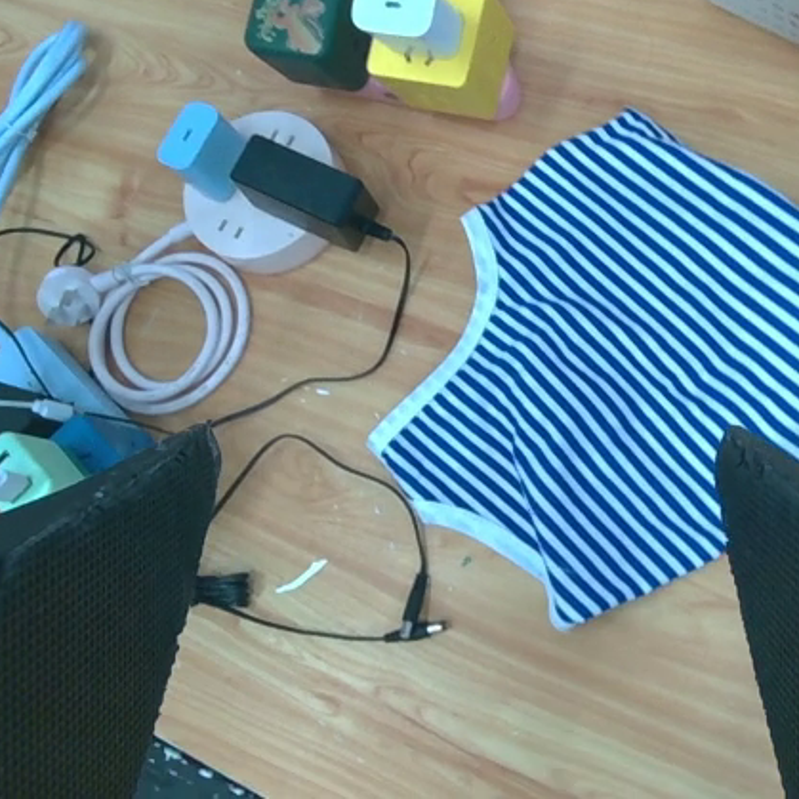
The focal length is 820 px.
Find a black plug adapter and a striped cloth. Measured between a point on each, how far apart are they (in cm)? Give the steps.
Black plug adapter: pixel (300, 189), depth: about 44.8 cm
Striped cloth: pixel (693, 311), depth: about 43.4 cm
Gap in the image plane: about 22.2 cm
Depth gap = 44.8 - 43.4 = 1.4 cm
Distance = sqrt(gap in the image plane^2 + depth gap^2) = sqrt(22.2^2 + 1.4^2) = 22.2 cm
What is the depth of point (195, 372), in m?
0.499
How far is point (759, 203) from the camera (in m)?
0.413
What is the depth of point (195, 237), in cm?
54.0
